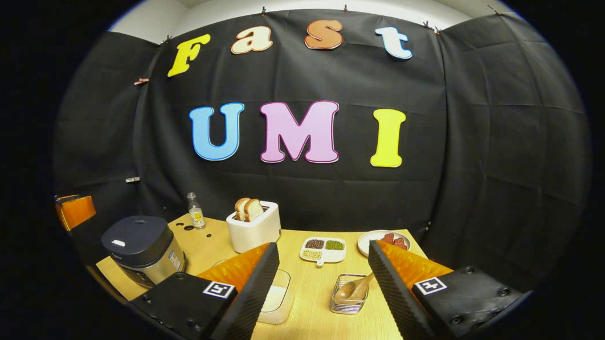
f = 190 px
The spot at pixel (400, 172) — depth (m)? 0.838 m
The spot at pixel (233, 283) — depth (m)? 0.079 m
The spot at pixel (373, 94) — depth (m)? 0.764 m
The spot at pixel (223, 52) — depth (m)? 0.727 m
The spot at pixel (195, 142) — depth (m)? 0.813 m
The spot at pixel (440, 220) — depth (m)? 0.786 m
